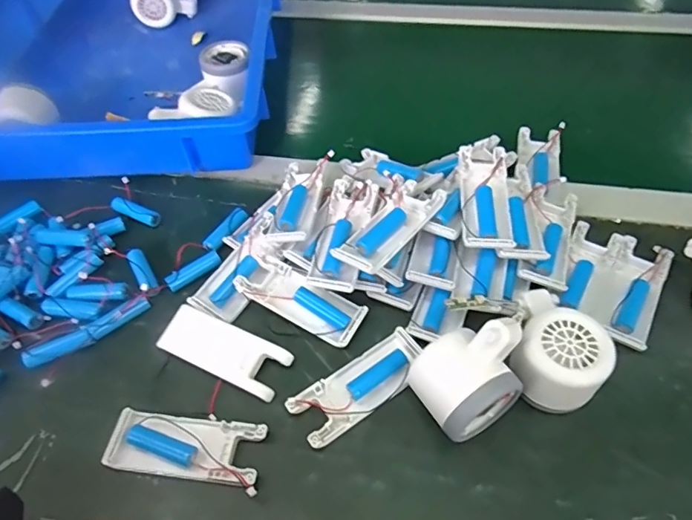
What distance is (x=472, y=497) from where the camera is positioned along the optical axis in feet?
1.029

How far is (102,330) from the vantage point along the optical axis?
39.7 cm

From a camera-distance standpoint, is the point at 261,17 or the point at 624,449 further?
the point at 261,17

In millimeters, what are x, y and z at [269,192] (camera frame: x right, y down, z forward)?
(-74, -65, 476)

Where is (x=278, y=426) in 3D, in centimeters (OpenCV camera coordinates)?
(-4.9, 11.9, 35.2)

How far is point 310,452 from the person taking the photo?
1.111 feet

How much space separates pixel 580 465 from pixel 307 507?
0.600 feet

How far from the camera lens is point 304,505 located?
319 millimetres

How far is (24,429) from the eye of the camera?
14.19 inches

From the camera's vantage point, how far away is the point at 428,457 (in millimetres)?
329

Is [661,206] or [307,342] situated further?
[661,206]

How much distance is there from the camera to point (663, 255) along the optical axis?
1.347 ft

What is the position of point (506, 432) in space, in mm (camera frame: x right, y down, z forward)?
(111, 120, 340)

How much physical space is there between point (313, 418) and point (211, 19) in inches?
24.70

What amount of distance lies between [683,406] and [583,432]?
0.077m

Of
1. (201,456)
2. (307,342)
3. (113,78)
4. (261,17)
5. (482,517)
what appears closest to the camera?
(482,517)

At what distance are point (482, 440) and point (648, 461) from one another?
4.24 inches

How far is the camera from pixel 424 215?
0.393 m

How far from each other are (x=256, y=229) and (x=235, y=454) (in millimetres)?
187

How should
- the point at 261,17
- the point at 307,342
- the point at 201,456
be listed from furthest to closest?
the point at 261,17 → the point at 307,342 → the point at 201,456

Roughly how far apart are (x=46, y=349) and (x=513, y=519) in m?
0.363

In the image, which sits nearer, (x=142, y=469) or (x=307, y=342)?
(x=142, y=469)

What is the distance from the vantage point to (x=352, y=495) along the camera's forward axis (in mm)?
321
